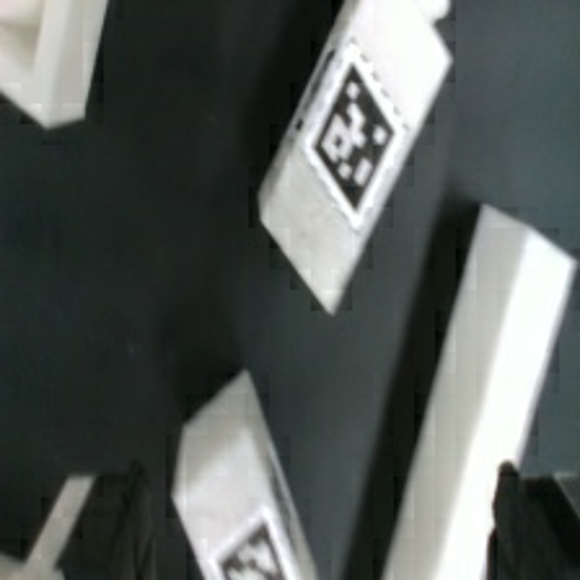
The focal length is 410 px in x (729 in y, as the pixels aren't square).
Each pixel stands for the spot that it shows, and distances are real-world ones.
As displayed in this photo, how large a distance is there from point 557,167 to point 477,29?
51 mm

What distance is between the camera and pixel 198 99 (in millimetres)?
155

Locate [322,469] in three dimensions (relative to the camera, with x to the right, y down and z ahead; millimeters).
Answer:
(13, 47, 183)

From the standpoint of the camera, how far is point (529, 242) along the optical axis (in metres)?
0.147

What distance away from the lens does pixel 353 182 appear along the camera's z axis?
0.449 feet

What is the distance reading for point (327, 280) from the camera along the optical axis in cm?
13.9

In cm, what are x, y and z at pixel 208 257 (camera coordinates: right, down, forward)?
(-3.4, -0.6, 16.4)

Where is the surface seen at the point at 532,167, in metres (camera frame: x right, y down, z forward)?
(0.101, -0.028, 0.174)

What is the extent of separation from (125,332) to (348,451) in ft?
0.324

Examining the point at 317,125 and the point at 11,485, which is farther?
the point at 11,485

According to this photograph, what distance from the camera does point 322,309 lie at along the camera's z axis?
172 millimetres

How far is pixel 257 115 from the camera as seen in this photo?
158 millimetres

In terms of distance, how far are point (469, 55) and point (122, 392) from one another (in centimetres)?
16.0

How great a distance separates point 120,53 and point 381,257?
0.364ft

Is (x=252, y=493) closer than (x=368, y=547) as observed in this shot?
Yes

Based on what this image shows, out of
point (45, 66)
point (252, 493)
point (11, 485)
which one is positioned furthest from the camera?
point (11, 485)

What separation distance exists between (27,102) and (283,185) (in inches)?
3.03

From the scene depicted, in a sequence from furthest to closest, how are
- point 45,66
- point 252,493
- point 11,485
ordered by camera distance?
point 11,485 > point 252,493 > point 45,66

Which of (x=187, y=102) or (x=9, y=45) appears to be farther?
(x=187, y=102)

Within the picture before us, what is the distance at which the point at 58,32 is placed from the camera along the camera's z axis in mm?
119

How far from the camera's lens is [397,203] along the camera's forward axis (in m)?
0.170

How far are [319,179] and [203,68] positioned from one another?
2.10 inches

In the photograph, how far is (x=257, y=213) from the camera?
16.4 cm
